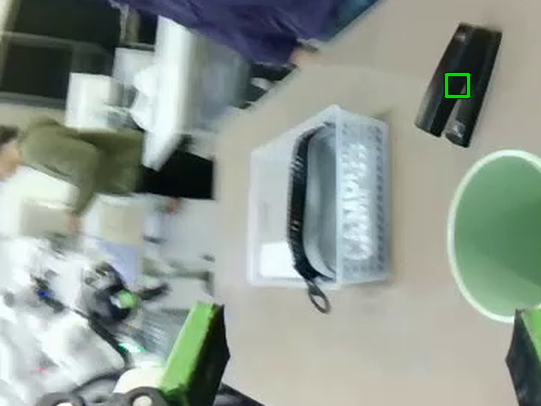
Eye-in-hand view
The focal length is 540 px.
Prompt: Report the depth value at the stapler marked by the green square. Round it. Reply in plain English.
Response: Estimated at 50 cm.

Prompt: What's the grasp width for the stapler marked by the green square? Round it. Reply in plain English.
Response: About 5 cm.

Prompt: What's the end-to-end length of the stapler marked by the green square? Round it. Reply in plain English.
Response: Around 11 cm, longest side.

